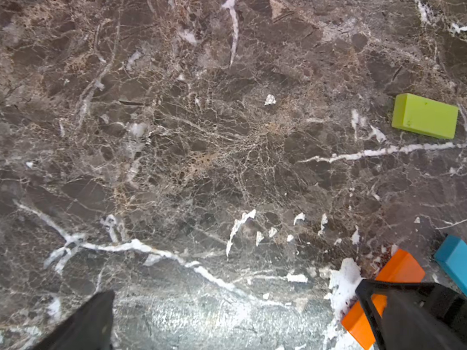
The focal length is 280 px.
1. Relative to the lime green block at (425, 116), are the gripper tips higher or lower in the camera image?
In the camera image, the gripper tips appear lower than the lime green block at (425, 116).
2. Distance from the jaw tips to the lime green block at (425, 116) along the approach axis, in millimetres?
Still 189 mm.
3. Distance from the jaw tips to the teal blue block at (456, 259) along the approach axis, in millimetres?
Still 140 mm.
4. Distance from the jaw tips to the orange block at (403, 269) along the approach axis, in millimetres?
Still 124 mm.
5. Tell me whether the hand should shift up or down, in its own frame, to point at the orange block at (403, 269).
For pointing at the orange block at (403, 269), the required vertical shift in gripper coordinates is down.
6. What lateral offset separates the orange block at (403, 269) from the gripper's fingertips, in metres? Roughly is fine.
0.14 m right or so.
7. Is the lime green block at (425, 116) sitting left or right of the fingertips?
I'm going with right.
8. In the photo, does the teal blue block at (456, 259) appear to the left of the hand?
no
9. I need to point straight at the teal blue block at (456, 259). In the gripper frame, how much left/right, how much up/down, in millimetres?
The gripper should go 204 mm right and 128 mm down.
